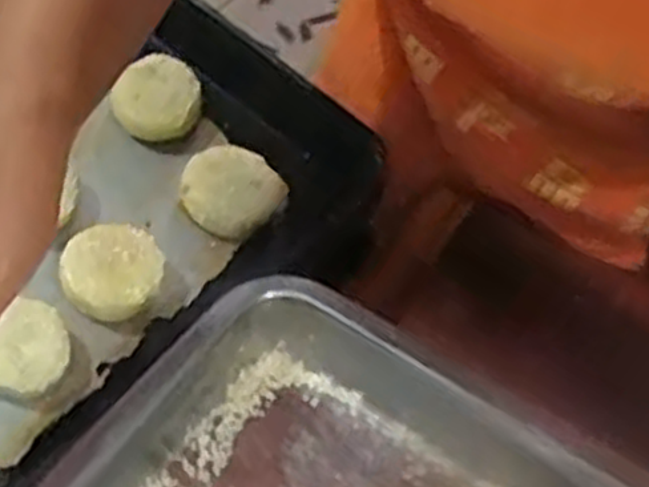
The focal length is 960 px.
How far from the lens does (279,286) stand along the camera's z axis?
474mm

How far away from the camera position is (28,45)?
0.360 metres

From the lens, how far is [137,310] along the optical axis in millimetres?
547

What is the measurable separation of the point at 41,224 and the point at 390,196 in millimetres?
326

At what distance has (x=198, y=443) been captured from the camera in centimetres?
45.8

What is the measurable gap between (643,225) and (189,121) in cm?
26.8

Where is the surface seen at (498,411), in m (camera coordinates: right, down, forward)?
(0.090, 0.090, 0.532)

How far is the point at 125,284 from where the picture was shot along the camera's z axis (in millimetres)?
535

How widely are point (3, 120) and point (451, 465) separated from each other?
26.3 cm

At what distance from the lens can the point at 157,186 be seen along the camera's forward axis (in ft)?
2.018

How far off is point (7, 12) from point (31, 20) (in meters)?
0.016

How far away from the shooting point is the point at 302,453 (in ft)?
1.517

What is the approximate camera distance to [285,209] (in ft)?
1.998

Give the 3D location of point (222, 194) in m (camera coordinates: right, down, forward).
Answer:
(-0.063, -0.030, 0.592)

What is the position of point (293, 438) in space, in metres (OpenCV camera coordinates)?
(-0.016, 0.094, 0.466)

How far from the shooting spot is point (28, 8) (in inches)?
14.59
